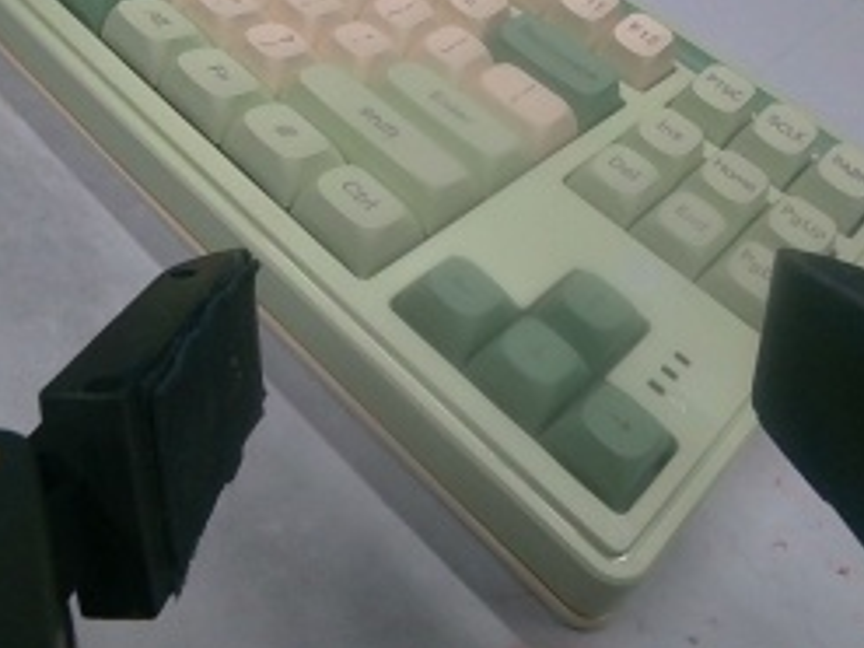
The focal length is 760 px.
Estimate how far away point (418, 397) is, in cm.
13.7
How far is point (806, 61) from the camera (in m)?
0.307
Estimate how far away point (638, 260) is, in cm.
16.7
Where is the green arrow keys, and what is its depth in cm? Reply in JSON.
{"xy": [533, 366], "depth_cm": 13.6}
